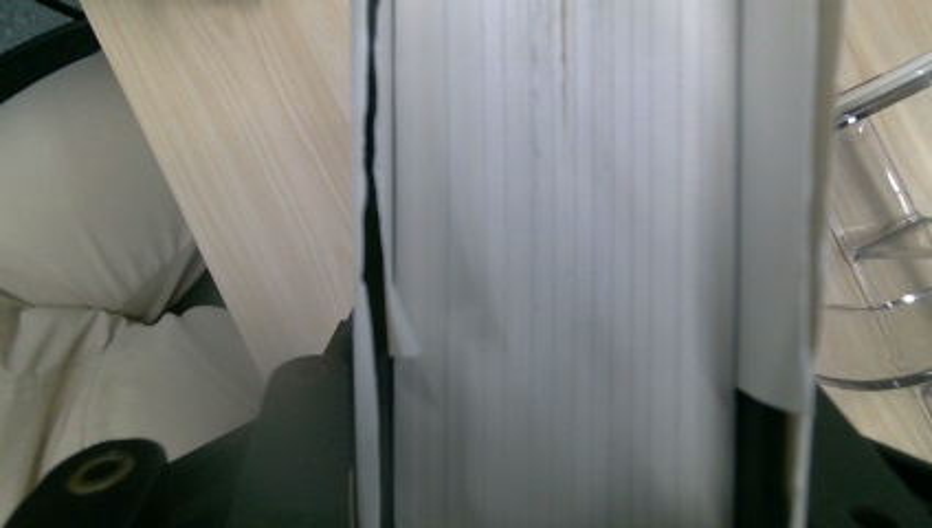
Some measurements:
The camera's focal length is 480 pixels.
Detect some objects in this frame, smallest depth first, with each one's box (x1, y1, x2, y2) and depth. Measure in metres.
1. beige cushion: [0, 297, 262, 521], 0.345 m
2. beige cushion: [0, 55, 204, 321], 0.366 m

